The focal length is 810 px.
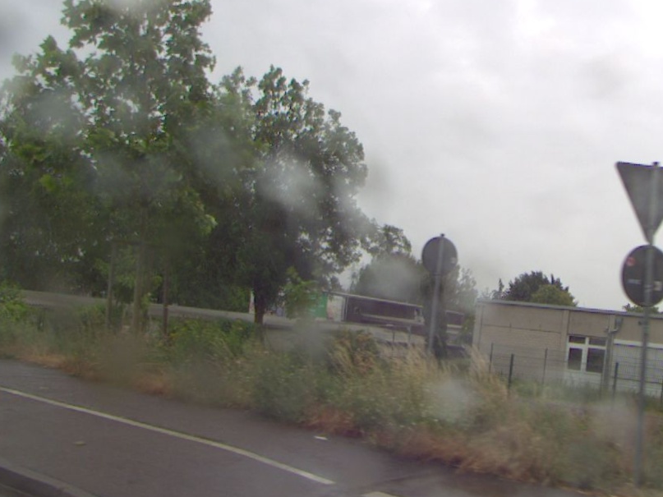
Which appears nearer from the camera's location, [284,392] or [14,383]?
[284,392]

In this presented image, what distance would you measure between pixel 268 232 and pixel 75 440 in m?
43.1

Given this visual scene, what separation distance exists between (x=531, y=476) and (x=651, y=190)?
306 centimetres

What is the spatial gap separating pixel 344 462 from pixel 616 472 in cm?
308

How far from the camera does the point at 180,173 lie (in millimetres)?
14291

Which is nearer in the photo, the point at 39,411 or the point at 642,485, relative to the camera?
the point at 642,485

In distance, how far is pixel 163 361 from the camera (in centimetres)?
1267

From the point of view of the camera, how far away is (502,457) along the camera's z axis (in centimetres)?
819

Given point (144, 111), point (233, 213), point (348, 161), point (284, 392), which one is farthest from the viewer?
point (348, 161)

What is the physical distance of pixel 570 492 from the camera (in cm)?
772

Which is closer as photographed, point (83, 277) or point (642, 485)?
point (642, 485)

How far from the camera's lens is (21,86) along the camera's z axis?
13922mm

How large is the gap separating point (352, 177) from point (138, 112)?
3166cm

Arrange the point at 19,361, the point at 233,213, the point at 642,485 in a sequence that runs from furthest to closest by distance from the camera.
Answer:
the point at 233,213
the point at 19,361
the point at 642,485

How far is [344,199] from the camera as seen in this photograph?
145 ft

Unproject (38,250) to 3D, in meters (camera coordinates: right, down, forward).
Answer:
(-20.65, 0.29, 60.21)

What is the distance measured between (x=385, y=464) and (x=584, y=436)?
2646mm

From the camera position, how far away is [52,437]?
7.65 metres

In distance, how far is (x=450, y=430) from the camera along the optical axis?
28.5ft

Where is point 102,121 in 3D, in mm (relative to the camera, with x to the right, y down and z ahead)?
(-3635, -1919, 13744)

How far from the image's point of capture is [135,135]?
1538cm

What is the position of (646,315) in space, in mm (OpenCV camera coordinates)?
(3092, 620, 7700)

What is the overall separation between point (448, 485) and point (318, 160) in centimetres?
3548
